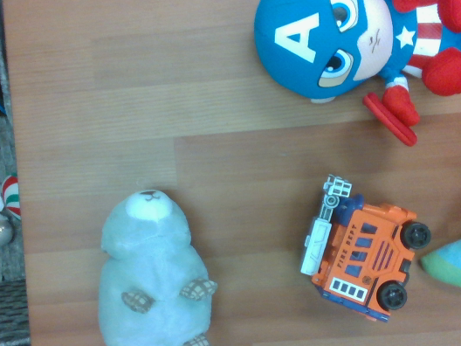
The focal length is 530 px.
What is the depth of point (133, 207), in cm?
36.1
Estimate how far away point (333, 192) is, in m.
0.40
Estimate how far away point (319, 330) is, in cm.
42.0
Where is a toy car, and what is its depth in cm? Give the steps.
Pixel: (360, 245)
Edge pixels: (337, 302), (383, 203)
Size in pixels = sqrt((383 - 337)^2 + (302 - 203)^2) = 109 px
True size ≈ 8.0 cm
Depth = focal length * true size / size in pixels = 530 * 8.0 / 109 = 38.9 cm
